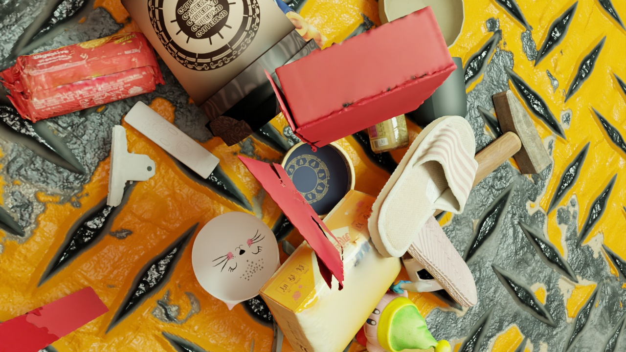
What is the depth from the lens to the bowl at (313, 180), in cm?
64.4
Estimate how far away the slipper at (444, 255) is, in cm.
70.1
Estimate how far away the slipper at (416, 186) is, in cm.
61.0
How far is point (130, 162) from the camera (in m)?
0.541
